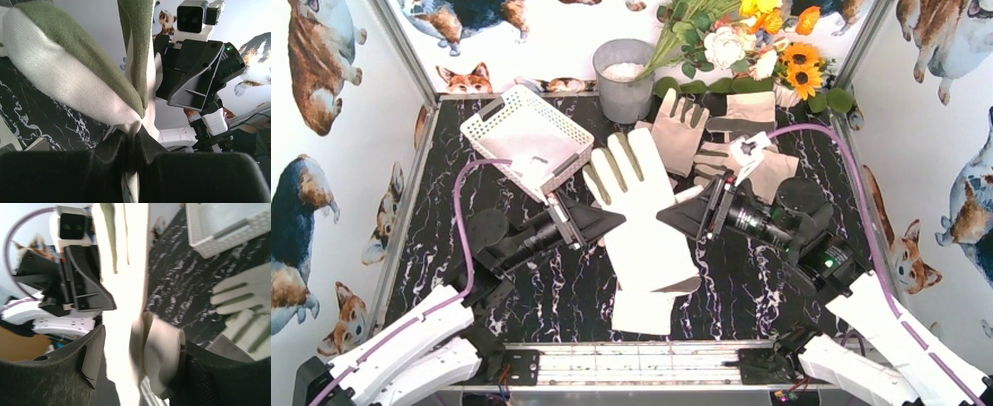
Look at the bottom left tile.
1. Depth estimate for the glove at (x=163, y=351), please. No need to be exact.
10 cm
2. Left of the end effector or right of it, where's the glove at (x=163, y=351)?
right
